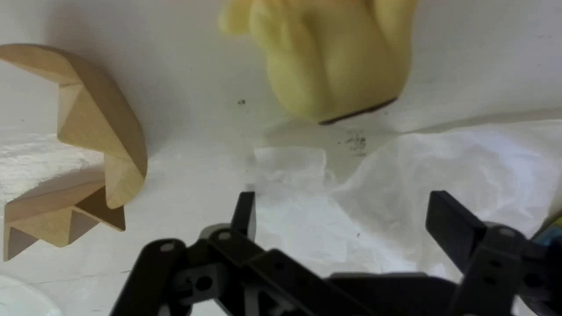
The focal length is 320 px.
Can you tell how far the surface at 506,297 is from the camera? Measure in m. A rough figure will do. Its depth is about 0.08 m.
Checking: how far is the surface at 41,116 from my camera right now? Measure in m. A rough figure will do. Looks like 0.15 m.
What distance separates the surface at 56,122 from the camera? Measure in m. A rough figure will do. It's 0.15 m away.
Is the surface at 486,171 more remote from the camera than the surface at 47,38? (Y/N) Y.
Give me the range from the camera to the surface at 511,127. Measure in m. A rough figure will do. Estimated at 0.17 m.
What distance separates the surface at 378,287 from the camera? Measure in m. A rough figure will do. 0.09 m or so.
